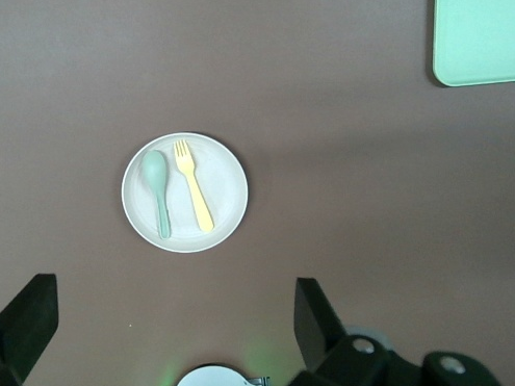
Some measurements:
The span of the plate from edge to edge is 7.8 in.
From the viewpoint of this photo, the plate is 25.6 in away.
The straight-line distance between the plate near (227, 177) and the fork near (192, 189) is 2.3 in.
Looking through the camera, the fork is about 25.6 in away.
